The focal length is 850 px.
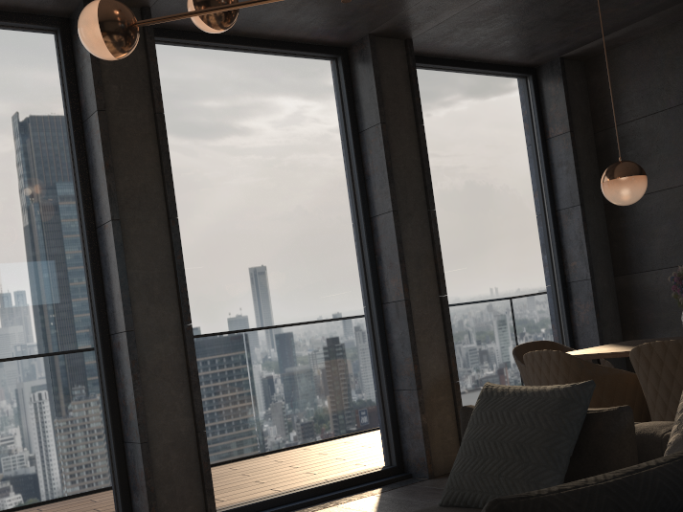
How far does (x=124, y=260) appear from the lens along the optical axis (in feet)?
15.0

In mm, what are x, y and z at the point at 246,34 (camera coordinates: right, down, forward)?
(-602, -1404, 5523)

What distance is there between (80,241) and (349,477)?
2270 millimetres

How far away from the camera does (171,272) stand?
4.76 metres

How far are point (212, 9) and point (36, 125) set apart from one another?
2.36m

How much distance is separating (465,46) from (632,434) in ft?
13.9

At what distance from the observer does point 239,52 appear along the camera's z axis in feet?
18.2

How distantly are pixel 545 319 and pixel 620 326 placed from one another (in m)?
0.66

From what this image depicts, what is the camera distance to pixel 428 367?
5.68 metres

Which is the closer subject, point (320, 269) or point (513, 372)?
point (320, 269)

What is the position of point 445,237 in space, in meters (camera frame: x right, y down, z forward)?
(0.78, -0.13, 6.30)

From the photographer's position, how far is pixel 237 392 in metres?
5.16

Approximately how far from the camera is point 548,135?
6.99m

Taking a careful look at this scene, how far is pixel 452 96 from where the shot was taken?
21.5 ft

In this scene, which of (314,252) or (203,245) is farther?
(314,252)

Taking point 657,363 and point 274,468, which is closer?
point 657,363

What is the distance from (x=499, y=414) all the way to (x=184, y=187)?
290 centimetres

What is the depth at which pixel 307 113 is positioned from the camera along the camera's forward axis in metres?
5.77

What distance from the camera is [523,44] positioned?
21.1 ft

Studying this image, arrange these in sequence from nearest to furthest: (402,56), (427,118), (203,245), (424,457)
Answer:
1. (203,245)
2. (424,457)
3. (402,56)
4. (427,118)

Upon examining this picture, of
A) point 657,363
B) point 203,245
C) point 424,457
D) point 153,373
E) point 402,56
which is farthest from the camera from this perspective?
point 402,56

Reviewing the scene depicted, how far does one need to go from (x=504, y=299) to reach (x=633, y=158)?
5.04 feet

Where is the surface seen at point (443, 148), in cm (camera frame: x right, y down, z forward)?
(77, -80, 641)
